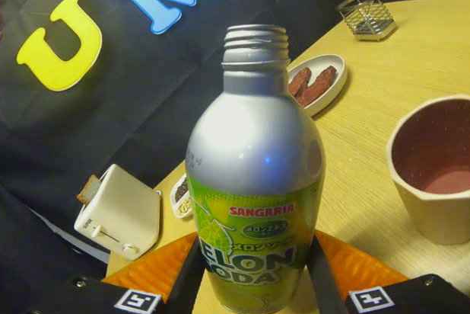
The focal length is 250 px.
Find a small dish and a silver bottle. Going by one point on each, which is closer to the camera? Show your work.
Small dish: pixel (180, 196), depth ≈ 45.5 cm
Silver bottle: pixel (254, 173), depth ≈ 8.4 cm
Comparison: 8.4 < 45.5
Closer: silver bottle
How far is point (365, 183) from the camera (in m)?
0.245
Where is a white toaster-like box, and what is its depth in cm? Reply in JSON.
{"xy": [121, 212], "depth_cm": 36.9}
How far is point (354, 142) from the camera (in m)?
0.301
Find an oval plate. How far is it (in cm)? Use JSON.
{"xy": [318, 81], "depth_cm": 45.7}
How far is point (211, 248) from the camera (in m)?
0.104
